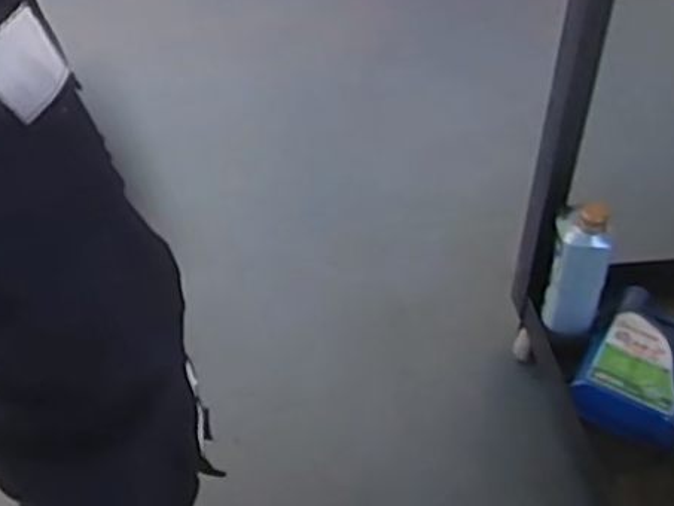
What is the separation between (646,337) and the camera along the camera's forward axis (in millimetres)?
1032

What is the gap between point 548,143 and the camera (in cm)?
94.2

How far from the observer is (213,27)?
236.1 centimetres

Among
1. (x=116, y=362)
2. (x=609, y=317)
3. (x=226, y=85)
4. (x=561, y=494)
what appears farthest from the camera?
(x=226, y=85)

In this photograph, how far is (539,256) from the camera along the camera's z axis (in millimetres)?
1040

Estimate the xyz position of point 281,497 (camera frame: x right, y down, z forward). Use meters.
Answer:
(-0.070, 0.312, 1.069)

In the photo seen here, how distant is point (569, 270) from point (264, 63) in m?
1.482

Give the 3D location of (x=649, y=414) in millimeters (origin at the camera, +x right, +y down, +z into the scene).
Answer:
(360, 186, 938)

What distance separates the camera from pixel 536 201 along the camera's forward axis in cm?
102.3

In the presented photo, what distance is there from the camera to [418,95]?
1.988m

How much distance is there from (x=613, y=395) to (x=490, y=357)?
26.3cm

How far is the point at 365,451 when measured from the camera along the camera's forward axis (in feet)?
3.869

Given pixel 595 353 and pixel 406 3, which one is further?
pixel 406 3

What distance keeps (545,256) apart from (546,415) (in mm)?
209

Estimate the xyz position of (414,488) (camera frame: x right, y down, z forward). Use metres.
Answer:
(0.100, 0.305, 1.071)

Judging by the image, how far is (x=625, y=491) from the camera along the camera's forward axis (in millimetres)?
905

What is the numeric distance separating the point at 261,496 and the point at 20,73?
0.765 metres

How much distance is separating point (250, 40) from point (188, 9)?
21.8 cm

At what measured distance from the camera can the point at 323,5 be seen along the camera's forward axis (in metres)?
2.248

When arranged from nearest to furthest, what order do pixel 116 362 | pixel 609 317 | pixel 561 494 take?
1. pixel 116 362
2. pixel 561 494
3. pixel 609 317

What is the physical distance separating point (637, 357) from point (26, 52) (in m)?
0.817

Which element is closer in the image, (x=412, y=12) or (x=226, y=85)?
(x=412, y=12)

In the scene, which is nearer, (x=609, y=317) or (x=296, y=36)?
(x=609, y=317)
